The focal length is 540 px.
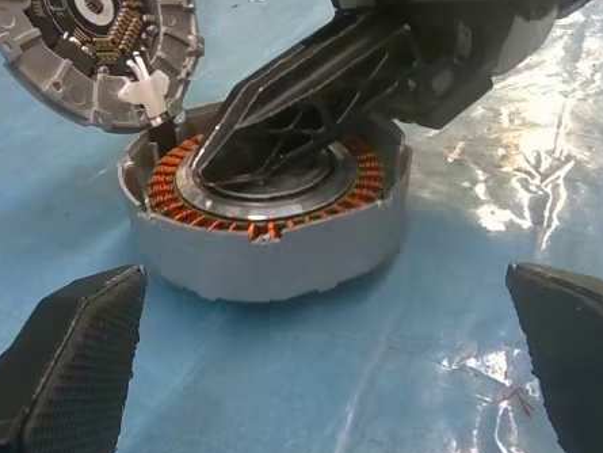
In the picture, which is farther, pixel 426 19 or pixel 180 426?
pixel 426 19

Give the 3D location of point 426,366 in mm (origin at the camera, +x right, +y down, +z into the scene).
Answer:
(34, 39, 148)

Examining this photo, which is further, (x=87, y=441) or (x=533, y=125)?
(x=533, y=125)

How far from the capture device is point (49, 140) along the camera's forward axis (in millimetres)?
258

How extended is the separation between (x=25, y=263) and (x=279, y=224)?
3.83 inches

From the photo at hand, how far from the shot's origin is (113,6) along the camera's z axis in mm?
180

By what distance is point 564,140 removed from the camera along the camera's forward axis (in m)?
0.255

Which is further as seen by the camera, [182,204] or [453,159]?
[453,159]

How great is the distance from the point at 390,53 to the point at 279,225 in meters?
0.060

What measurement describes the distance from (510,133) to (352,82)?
136 millimetres

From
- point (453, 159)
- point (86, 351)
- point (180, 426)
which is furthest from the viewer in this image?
point (453, 159)

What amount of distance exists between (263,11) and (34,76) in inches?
13.01

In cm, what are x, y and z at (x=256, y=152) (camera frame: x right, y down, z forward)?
(-1.3, -2.2, 15.8)

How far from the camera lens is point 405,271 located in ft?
0.592

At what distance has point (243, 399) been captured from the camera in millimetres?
138

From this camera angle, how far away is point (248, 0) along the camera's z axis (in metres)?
0.480

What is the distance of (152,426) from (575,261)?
14.6 cm

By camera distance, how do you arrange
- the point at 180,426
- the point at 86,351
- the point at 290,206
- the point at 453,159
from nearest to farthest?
the point at 86,351
the point at 180,426
the point at 290,206
the point at 453,159

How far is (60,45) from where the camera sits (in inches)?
6.53

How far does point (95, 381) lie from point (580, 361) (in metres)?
0.072

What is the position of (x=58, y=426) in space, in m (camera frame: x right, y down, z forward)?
(-0.030, 0.025, 0.064)

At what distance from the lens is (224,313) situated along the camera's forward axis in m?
0.164

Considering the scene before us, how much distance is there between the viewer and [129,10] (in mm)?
184
